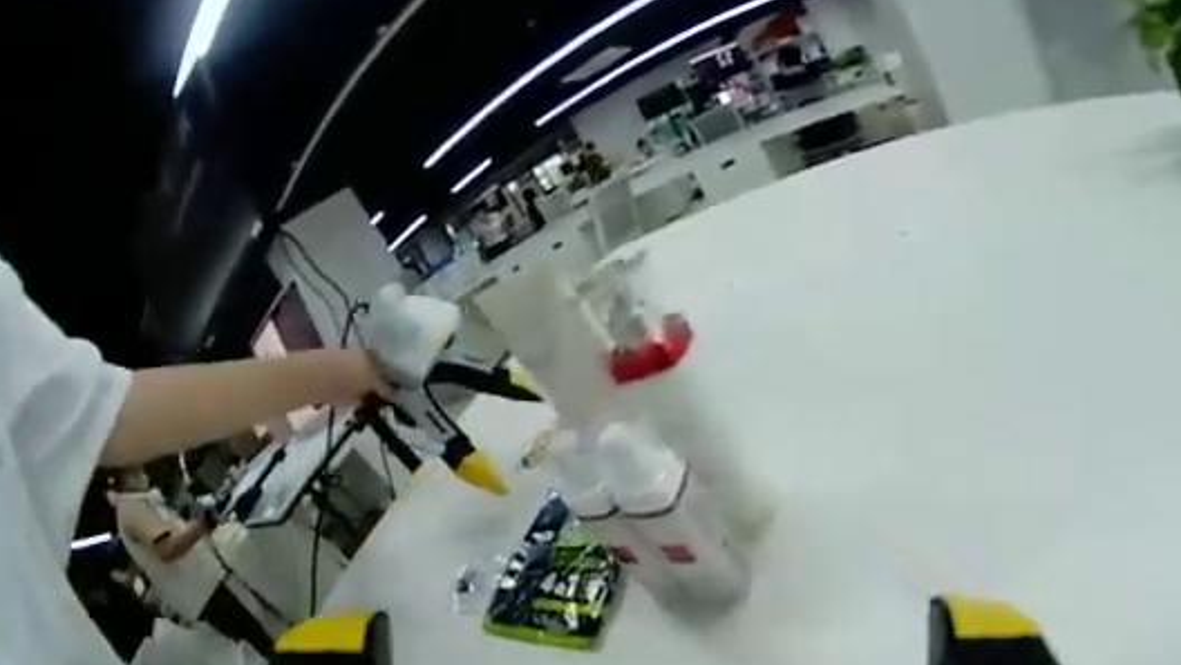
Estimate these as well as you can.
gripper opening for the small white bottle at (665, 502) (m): 0.037
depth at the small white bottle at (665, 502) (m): 0.193
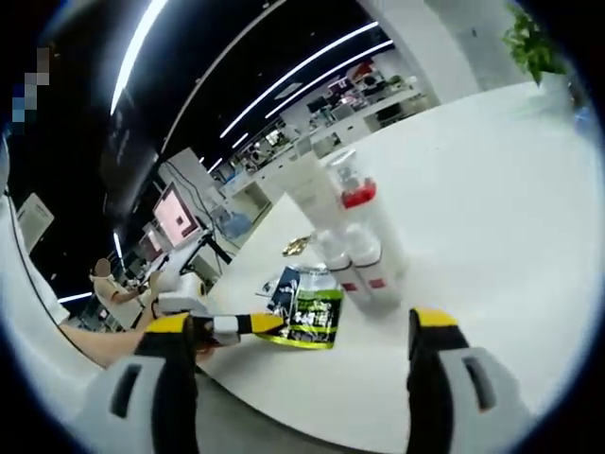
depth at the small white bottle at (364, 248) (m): 0.171
